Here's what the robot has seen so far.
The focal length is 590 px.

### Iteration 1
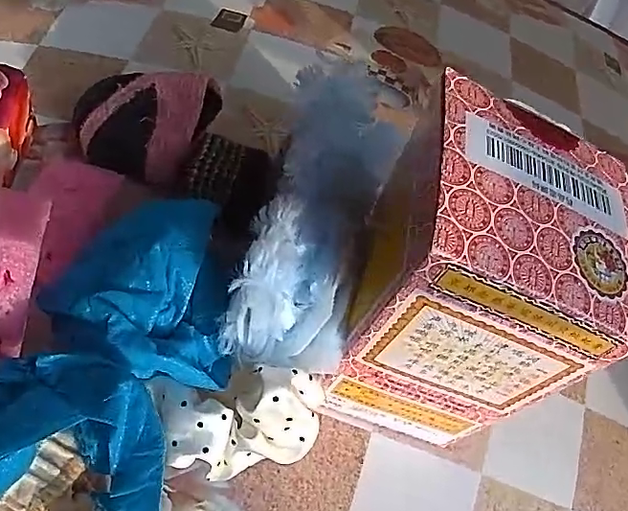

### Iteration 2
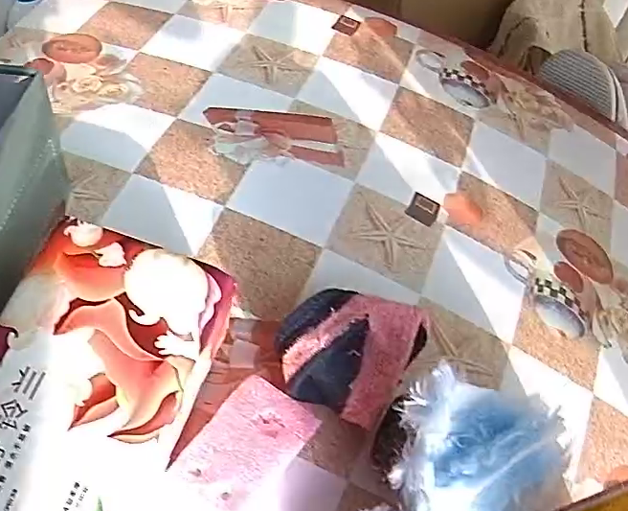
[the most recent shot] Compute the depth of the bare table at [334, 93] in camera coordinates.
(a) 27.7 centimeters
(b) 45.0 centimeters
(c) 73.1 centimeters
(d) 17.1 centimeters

b

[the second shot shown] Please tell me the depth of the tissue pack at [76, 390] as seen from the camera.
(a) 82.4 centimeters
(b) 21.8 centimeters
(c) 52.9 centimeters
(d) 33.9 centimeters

b

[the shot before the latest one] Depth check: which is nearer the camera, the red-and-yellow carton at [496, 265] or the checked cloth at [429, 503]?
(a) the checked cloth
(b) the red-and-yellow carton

b

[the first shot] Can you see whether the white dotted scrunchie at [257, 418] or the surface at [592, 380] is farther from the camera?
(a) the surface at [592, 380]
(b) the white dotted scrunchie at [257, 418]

a

